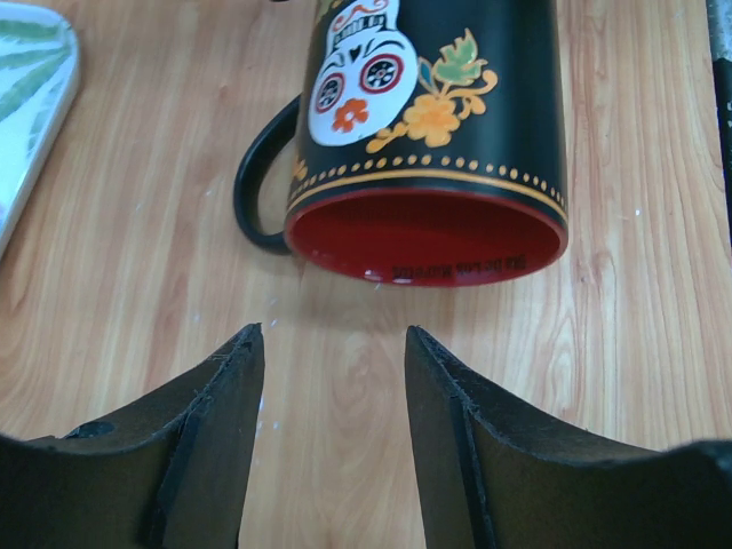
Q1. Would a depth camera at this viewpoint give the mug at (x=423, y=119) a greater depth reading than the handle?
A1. No.

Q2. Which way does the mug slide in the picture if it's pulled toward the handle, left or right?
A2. Left.

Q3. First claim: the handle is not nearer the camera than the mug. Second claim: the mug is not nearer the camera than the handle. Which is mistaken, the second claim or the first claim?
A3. The second claim.

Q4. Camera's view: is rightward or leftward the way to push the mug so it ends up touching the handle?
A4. Leftward.

